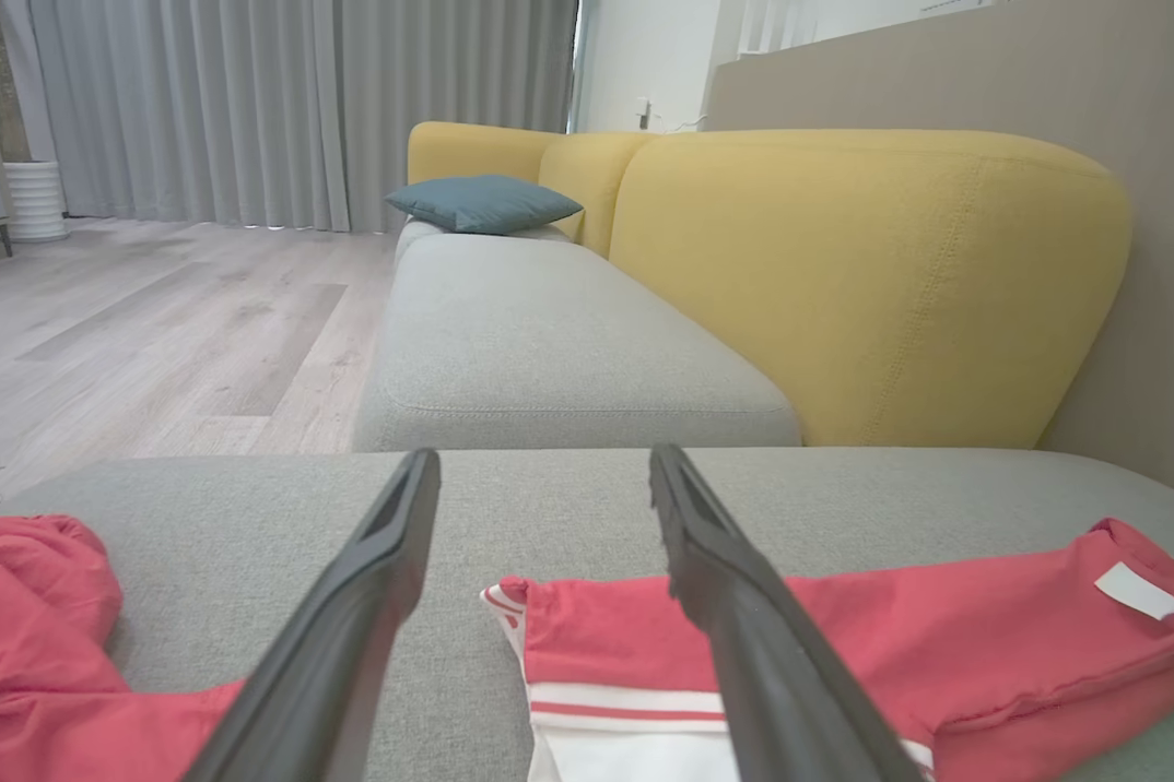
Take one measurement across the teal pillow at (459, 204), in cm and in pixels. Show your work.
Physical size ≈ 62.5 cm
Endpoints: (390, 204), (579, 204)
Apparent size = 579 − 390 = 189 px
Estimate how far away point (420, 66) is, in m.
3.125
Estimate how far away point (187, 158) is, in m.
3.100
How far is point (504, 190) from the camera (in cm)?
170.4
